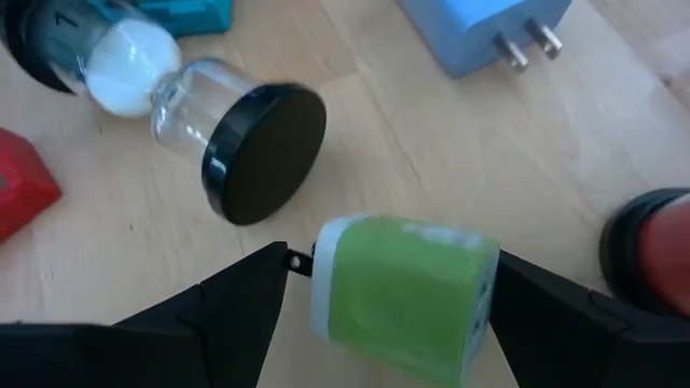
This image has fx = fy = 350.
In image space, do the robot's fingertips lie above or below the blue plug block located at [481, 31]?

below

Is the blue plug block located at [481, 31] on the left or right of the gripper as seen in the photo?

right

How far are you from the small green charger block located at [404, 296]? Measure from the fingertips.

~3.5 cm

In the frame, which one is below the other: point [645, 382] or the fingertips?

point [645, 382]

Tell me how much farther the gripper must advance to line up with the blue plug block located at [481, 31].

~2.8 cm

